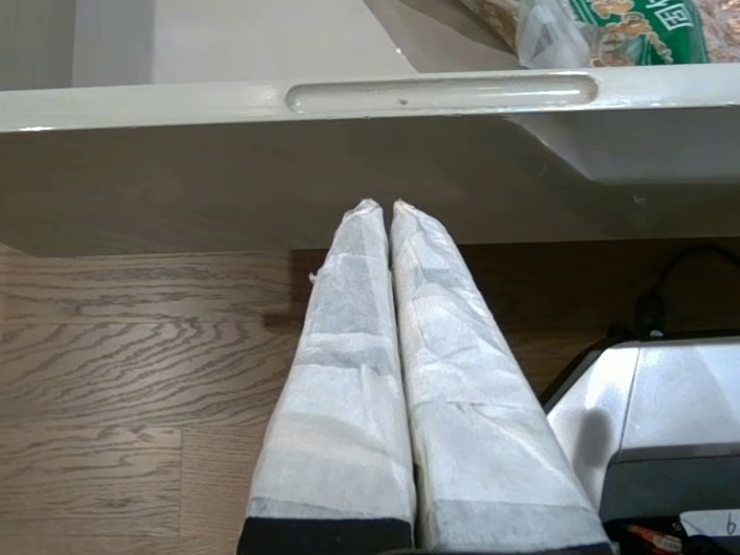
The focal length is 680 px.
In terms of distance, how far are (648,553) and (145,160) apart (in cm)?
56.1

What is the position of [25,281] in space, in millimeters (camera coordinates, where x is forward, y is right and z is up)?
(859, -449, -6)

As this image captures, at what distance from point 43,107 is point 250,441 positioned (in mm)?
620

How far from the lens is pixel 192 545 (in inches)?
31.54

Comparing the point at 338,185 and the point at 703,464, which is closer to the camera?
the point at 338,185

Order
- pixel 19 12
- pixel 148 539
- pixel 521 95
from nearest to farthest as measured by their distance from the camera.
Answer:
pixel 521 95 < pixel 19 12 < pixel 148 539

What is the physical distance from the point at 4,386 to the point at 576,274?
732 mm

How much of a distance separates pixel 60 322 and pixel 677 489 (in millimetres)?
715

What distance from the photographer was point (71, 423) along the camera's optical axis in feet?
2.708

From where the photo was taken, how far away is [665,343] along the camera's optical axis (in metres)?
0.609

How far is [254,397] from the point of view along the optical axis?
836 mm

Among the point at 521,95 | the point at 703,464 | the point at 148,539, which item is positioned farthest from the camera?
the point at 148,539

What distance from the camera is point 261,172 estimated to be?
0.320 meters

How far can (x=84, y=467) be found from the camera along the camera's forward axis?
0.815m

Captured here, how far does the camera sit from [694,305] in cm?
86.6

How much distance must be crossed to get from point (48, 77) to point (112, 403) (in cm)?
49.5

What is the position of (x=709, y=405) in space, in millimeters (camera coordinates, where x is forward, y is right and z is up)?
(597, 287, -108)

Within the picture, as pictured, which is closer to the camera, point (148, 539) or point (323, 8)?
point (323, 8)

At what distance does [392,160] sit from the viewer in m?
0.311

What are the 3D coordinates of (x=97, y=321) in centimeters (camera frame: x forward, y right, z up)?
(85.1, -34.8, -5.6)

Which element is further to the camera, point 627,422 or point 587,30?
point 627,422

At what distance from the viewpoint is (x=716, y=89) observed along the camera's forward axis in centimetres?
26.8

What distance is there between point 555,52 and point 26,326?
2.470 feet
